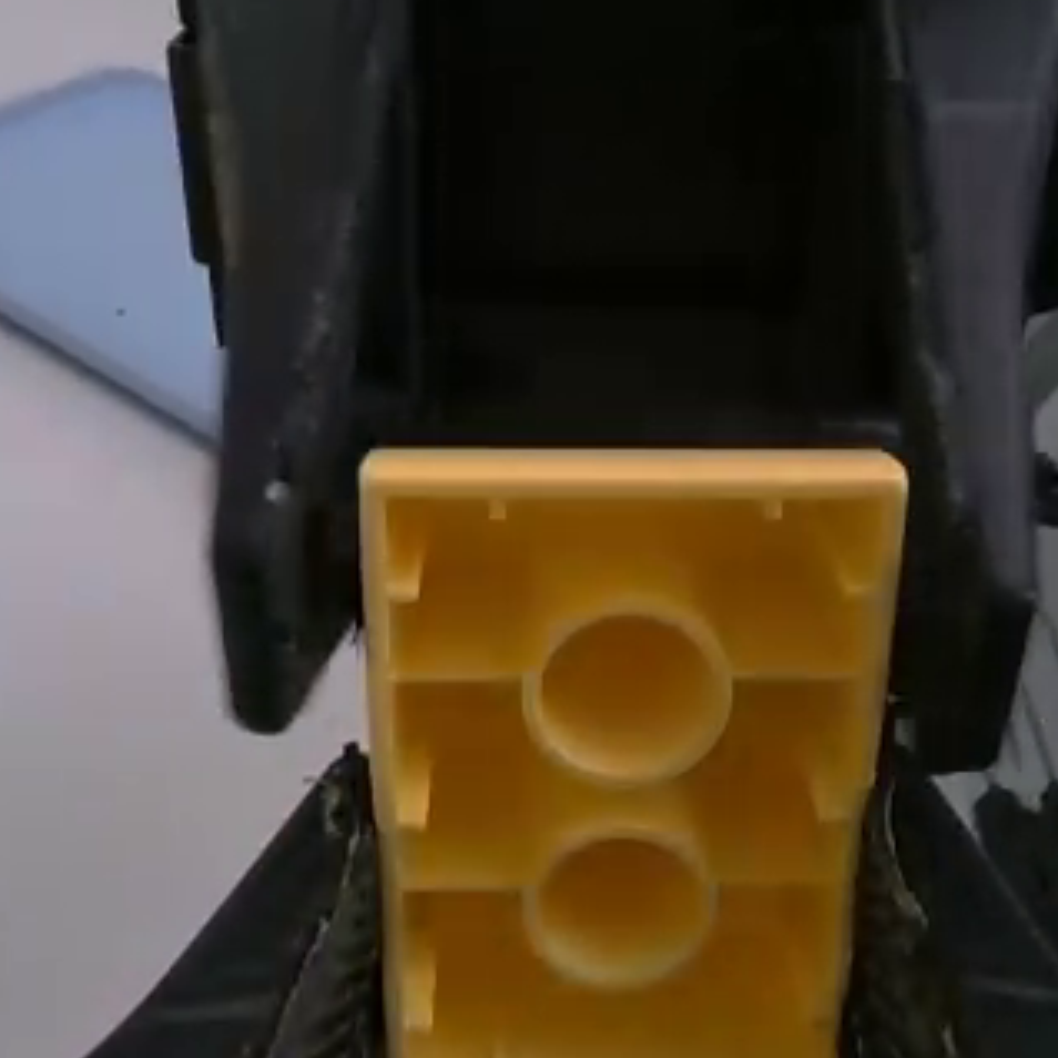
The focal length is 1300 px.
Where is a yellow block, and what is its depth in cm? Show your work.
Position in the image: (627, 647)
Edge pixels: (374, 781), (870, 781)
Apparent size = 870 − 374 = 496 px
Physical size ≈ 3.0 cm
Depth = focal length × physical size / apparent size = 1300 × 3.0 / 496 = 7.9 cm
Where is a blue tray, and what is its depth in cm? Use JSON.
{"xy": [44, 204], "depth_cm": 56.7}
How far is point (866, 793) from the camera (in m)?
0.080
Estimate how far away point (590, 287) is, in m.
0.147
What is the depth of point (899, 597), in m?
0.081
